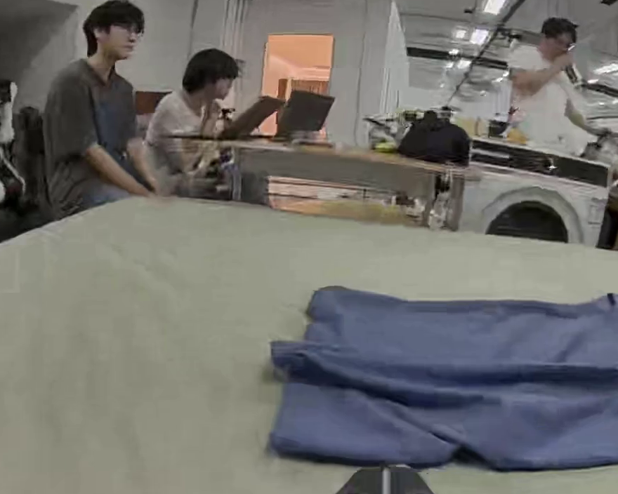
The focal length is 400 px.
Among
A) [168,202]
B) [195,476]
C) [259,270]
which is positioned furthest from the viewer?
[168,202]

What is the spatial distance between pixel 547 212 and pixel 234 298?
51.31 inches

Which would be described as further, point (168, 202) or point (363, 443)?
point (168, 202)

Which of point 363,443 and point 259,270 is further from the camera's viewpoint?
point 259,270

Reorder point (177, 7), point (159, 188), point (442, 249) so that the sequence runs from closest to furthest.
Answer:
1. point (442, 249)
2. point (159, 188)
3. point (177, 7)

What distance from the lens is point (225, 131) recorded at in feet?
4.206

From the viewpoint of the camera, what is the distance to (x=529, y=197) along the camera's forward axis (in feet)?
4.398

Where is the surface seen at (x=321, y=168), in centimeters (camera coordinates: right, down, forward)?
(4.1, -27.4, 138.6)

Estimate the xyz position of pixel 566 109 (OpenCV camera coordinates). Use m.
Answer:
(1.457, -0.863, 1.934)

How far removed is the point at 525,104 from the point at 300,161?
1.395 m

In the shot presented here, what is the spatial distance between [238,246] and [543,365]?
595mm

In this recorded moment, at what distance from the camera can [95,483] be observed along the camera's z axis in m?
0.236

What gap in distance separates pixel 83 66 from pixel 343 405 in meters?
1.632

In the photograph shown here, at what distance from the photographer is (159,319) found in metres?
0.474

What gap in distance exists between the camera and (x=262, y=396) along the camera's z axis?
347 millimetres

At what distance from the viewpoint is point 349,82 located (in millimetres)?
6024

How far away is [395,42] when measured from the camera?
20.952 ft

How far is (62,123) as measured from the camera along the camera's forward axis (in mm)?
1322

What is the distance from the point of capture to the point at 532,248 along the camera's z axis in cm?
98.5

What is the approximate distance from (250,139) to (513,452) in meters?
1.283

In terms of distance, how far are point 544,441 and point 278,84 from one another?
6.674 meters

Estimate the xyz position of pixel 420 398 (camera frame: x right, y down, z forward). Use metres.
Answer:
(0.093, 0.130, 0.315)

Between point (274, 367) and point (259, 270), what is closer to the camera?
point (274, 367)
